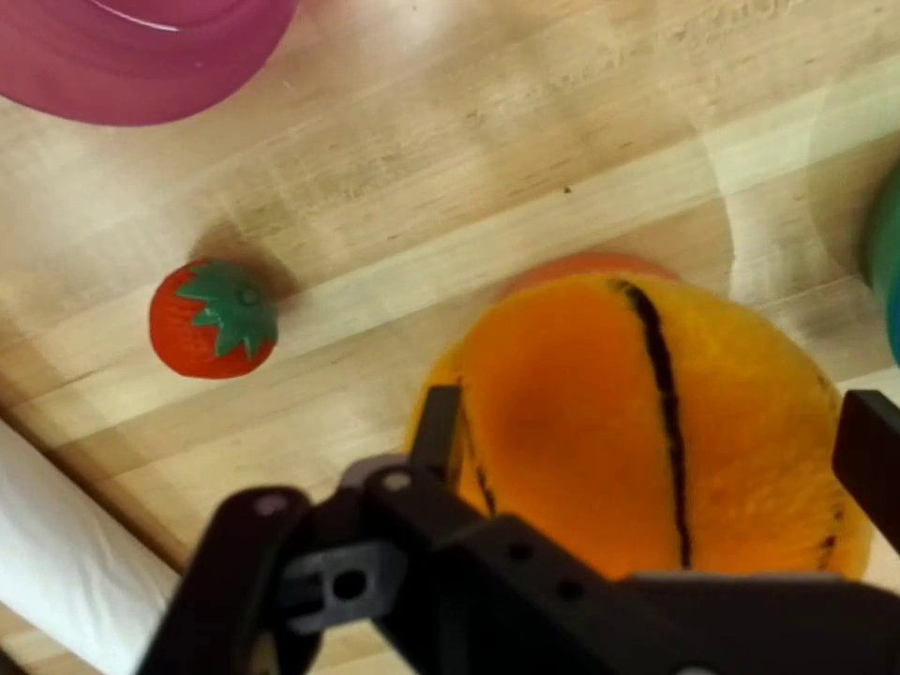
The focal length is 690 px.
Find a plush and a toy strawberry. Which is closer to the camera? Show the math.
Plush: pixel (652, 409), depth: about 15.3 cm
Toy strawberry: pixel (214, 334), depth: about 23.4 cm
Depths: 15.3 < 23.4
Answer: plush
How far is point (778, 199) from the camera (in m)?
0.250
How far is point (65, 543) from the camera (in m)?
0.300
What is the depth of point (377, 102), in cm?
23.2
